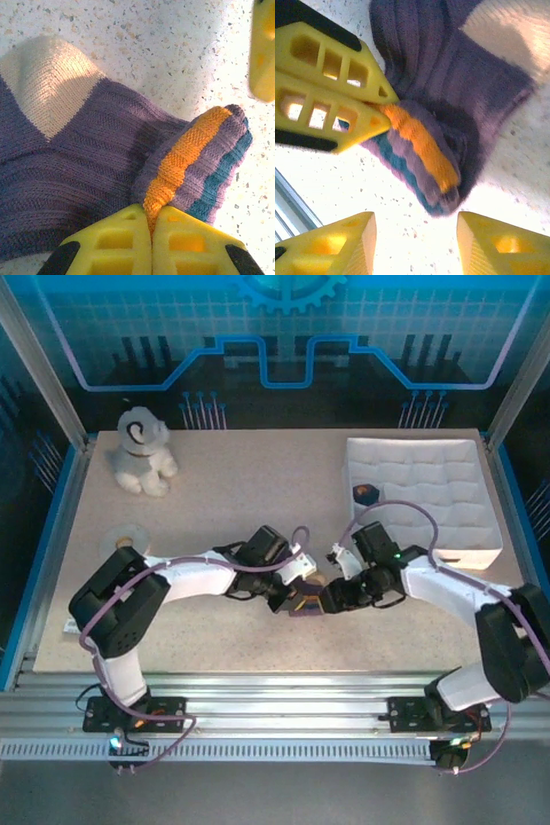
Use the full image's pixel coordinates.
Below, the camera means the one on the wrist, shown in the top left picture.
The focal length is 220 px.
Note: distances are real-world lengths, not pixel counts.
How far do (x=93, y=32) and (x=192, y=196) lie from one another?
0.098 m

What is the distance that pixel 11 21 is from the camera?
0.110m

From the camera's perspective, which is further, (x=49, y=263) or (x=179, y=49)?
(x=179, y=49)

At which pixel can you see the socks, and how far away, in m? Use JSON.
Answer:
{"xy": [63, 161], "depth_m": 0.094}

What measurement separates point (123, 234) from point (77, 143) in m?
0.044

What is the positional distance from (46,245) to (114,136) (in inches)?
1.95

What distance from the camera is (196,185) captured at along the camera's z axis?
0.086m

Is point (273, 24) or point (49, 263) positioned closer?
point (49, 263)

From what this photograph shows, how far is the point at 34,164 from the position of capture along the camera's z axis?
9.0 centimetres

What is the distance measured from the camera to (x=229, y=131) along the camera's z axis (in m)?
0.085

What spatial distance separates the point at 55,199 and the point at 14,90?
0.160ft

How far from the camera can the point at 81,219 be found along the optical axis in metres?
0.093

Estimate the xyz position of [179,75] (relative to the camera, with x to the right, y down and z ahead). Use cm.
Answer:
(2.5, -3.7, 13.3)

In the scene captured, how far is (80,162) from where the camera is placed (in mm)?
95

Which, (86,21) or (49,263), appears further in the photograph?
(86,21)

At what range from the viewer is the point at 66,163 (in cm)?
9.4

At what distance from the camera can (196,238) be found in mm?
68

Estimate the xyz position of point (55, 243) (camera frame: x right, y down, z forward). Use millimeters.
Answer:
(-31, 40, 85)
